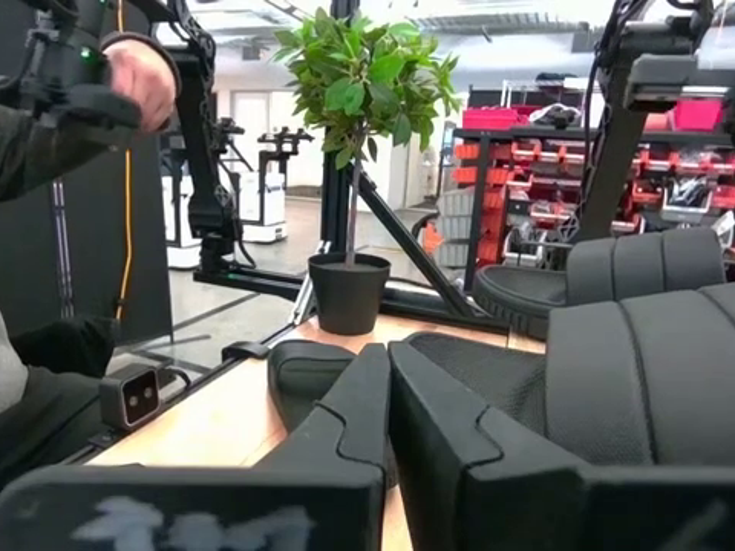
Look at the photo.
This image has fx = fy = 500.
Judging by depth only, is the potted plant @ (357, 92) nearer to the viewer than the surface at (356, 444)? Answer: No
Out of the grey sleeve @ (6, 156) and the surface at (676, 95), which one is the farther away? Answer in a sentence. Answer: Comparing how far the grey sleeve @ (6, 156) and the surface at (676, 95) are from the camera, the farther is the grey sleeve @ (6, 156).
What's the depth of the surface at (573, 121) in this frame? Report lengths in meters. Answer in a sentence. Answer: The z-distance from the camera to the surface at (573, 121) is 1.880 m.
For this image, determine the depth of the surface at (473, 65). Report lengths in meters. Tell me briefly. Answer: The surface at (473, 65) is at a depth of 4.010 m.
